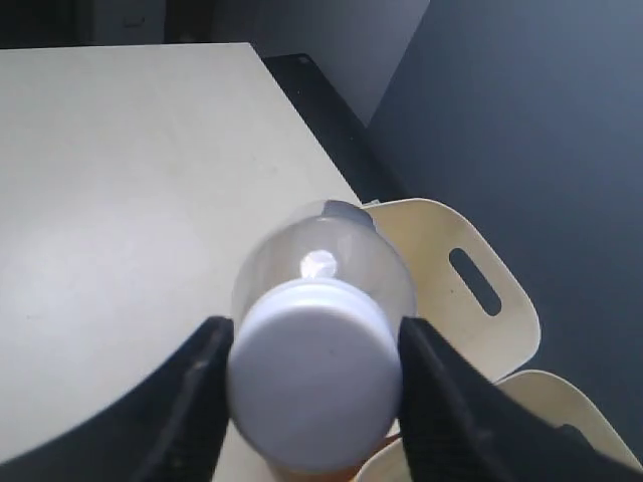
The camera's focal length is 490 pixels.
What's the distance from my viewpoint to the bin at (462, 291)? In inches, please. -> 19.8 inches
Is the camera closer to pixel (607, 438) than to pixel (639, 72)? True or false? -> true
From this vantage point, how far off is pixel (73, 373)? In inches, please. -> 16.8 inches
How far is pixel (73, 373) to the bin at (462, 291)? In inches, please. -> 14.5 inches
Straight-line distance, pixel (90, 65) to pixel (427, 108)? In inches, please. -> 22.8 inches
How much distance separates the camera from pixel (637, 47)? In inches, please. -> 25.8 inches
